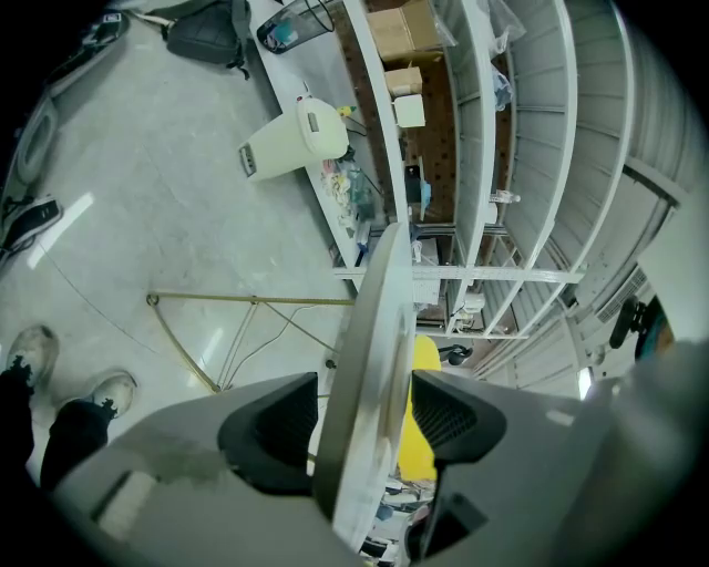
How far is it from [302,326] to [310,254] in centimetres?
44.3

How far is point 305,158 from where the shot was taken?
494 mm

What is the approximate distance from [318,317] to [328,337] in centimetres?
21.2

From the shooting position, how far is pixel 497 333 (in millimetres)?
1422

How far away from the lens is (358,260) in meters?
1.350

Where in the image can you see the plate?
[372,377]

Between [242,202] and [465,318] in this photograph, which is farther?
[465,318]

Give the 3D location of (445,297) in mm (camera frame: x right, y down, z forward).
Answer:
(1050, 134, 1870)

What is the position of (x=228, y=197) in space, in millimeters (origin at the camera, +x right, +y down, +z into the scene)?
(-501, -344, 508)

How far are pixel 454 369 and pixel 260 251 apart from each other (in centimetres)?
475.2

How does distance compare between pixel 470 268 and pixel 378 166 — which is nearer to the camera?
pixel 470 268

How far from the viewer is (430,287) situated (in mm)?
1182

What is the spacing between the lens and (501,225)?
110.7 centimetres

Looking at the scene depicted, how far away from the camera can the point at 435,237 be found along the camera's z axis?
1.440 metres

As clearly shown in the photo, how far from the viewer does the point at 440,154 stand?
3.127 feet

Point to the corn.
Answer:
(411, 456)

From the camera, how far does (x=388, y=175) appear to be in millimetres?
1165

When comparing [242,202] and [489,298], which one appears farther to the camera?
[489,298]

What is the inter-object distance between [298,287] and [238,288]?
1.184ft
